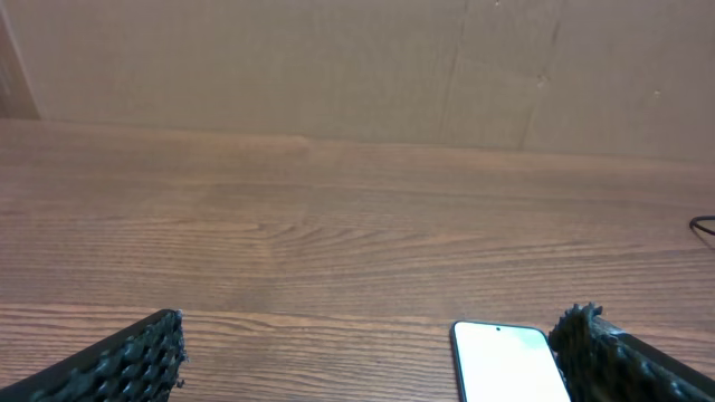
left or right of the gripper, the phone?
right
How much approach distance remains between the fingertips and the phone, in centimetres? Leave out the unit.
11.7
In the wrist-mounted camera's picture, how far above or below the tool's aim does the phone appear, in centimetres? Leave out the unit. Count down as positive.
+15.4
